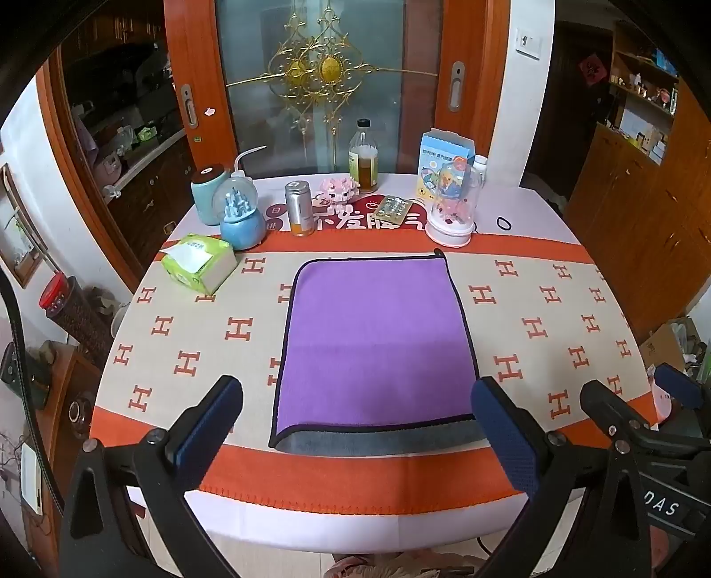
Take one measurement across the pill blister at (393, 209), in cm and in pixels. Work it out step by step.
True size ≈ 7.2 cm
Opposite edges: (378, 205), (407, 213)
Size in pixels = sqrt((407 - 378)^2 + (213 - 205)^2) = 30 px
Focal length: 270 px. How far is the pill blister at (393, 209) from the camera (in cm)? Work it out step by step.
Depth = focal length * true size / size in pixels = 270 * 7.2 / 30 = 64.8 cm
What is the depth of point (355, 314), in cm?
43.8
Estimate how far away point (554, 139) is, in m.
2.039
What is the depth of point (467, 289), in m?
0.475
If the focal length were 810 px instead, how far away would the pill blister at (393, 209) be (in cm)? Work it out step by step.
Depth = focal length * true size / size in pixels = 810 * 7.2 / 30 = 194.4 cm
